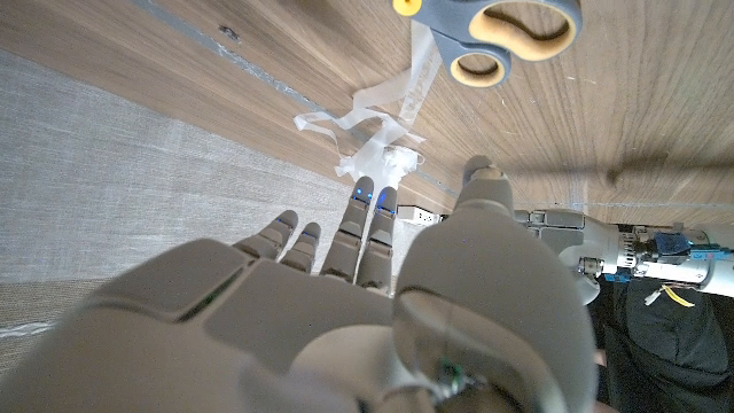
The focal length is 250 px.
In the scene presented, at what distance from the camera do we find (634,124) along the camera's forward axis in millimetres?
247

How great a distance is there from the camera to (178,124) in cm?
42.5

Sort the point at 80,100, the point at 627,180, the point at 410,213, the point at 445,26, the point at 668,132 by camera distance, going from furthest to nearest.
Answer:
the point at 410,213, the point at 627,180, the point at 80,100, the point at 668,132, the point at 445,26

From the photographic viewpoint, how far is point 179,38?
9.01 inches

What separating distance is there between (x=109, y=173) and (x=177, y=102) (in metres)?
0.139

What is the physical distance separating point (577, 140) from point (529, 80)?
13.6 cm

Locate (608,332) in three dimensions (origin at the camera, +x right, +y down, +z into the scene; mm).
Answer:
(1200, 546, 1292)

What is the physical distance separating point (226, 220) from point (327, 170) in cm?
22.8

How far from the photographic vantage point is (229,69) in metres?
0.262

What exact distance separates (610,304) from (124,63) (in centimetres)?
197.3

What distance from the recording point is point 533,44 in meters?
0.173

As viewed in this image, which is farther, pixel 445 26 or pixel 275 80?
pixel 275 80

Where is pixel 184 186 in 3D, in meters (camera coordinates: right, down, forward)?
(-0.319, -0.046, 0.434)

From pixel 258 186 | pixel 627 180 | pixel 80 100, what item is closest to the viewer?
pixel 80 100

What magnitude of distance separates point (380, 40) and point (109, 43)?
0.273 m

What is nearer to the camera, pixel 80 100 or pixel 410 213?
pixel 80 100

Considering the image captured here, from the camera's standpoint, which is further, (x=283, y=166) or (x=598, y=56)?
(x=283, y=166)

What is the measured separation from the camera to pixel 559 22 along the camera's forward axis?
0.521 feet

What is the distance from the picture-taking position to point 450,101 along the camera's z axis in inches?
10.06

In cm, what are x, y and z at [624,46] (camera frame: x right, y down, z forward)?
(16.7, -10.3, 16.9)

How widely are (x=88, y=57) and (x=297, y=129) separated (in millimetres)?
229

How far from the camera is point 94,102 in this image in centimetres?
35.5

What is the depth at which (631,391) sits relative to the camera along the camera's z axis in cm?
114.9
